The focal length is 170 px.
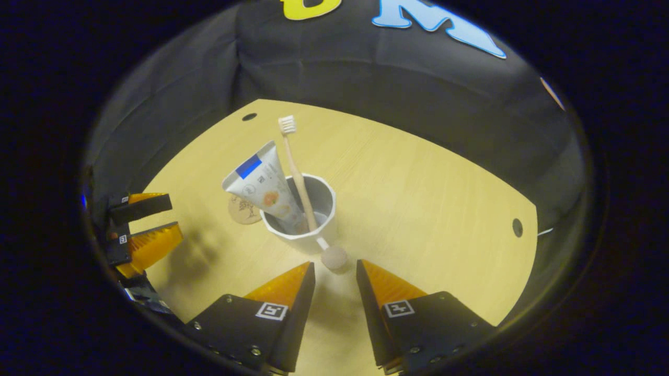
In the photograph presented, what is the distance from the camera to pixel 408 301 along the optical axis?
0.066m

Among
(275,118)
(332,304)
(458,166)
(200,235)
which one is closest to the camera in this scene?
(332,304)

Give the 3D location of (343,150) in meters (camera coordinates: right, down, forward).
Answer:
(0.019, -0.108, 0.373)

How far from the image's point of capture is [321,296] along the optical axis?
19.0 centimetres

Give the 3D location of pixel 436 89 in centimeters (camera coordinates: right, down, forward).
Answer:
(25.1, -29.0, 28.0)

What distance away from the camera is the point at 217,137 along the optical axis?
44.9 cm

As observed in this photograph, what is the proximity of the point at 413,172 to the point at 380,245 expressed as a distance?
19.1cm

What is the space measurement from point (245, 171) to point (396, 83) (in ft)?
1.460

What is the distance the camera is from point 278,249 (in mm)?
236

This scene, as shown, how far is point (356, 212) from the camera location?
0.273 meters

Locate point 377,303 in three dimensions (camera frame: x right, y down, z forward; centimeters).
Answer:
(2.4, 7.3, 7.4)

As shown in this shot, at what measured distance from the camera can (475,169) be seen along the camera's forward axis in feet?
1.052

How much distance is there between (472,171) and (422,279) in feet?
1.079

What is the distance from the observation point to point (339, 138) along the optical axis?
0.404m

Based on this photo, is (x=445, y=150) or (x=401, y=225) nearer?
(x=401, y=225)

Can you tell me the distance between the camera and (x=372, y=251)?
229 mm

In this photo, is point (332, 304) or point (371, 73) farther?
point (371, 73)

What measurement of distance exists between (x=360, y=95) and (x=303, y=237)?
1.567 ft

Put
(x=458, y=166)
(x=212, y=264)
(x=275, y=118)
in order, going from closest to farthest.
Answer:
(x=212, y=264)
(x=458, y=166)
(x=275, y=118)

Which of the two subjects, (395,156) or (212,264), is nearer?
(212,264)

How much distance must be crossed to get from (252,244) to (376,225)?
0.673ft

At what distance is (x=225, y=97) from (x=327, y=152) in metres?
0.874

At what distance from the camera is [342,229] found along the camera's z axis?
10.03 inches
